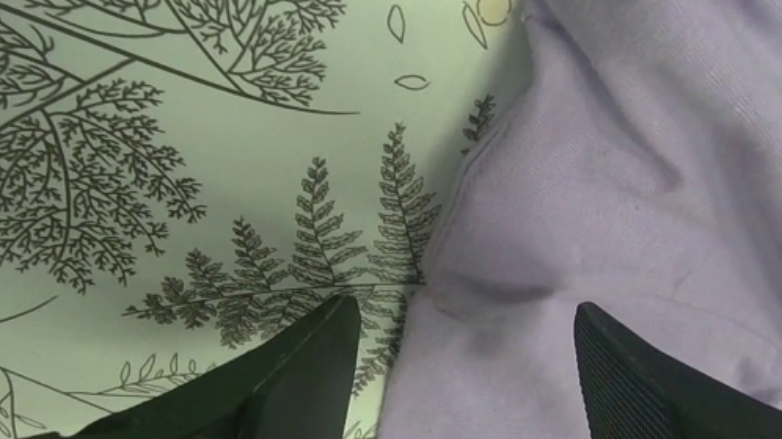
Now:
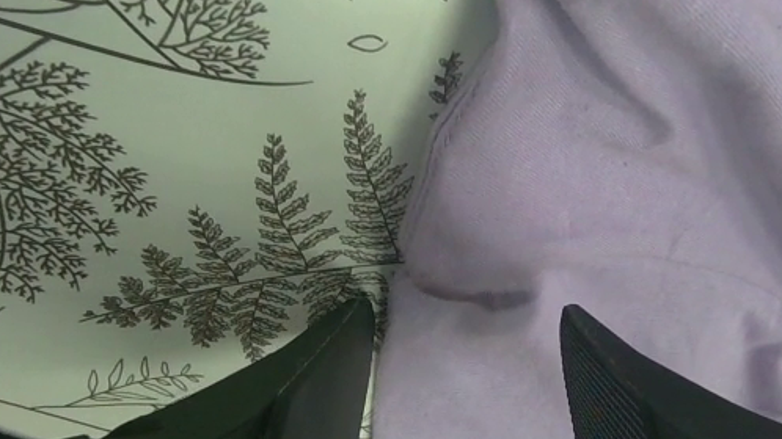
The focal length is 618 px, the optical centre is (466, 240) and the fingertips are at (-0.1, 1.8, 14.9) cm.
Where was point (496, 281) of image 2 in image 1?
[508, 307]
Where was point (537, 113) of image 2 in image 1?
[560, 156]
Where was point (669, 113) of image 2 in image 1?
[681, 165]
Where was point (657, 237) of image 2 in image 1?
[661, 278]
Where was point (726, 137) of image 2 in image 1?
[733, 190]
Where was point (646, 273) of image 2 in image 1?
[648, 312]
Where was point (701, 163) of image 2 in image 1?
[707, 213]
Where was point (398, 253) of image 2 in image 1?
[419, 274]
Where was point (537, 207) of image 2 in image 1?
[552, 241]
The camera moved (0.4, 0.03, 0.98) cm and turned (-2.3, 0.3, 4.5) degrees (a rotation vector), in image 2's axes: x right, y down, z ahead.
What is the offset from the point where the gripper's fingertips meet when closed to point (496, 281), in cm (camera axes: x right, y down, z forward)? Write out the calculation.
In image 1: (508, 307)
Lens distortion: small
Corrected for the turn = (508, 307) rotated by (2.3, -0.3, -4.5) degrees = (509, 279)
Shift in x = 509 - 496 = 13 px
Pixels from centre = 509 - 466 = 43 px
Depth = (focal length * move right - pixels from centre * move ahead) / shift = (618 * 0.4 - 43 * 0.98) / 13 = (247.2 - 42.14) / 13 = 205.06 / 13 = 15.8 cm
Right of the camera = (x - centre x) * depth / focal length = (496 - 466) * 15.8 / 618 = 0.8 cm
Down from the camera = (y - centre y) * depth / focal length = (281 - 240) * 15.8 / 618 = 1.0 cm
Offset = (right, down, depth) - fingertips = (0.8, 1.0, 15.8) - (-0.1, 1.8, 14.9) = (0.9, -0.8, 0.9) cm
Between the fingers? maybe
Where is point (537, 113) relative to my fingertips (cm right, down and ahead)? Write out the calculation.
In image 1: (560, 156)
Lens distortion: small, but there's too little parallax to triangulate reliably
Depth: about 13.6 cm
Right of the camera = (x - centre x) * depth / focal length = (537 - 466) * 13.6 / 618 = 1.6 cm
Down from the camera = (y - centre y) * depth / focal length = (113 - 240) * 13.6 / 618 = -2.8 cm
Offset = (right, down, depth) - fingertips = (1.6, -2.8, 13.6) - (-0.1, 1.8, 14.9) = (1.7, -4.6, -1.3) cm
Between the fingers? no
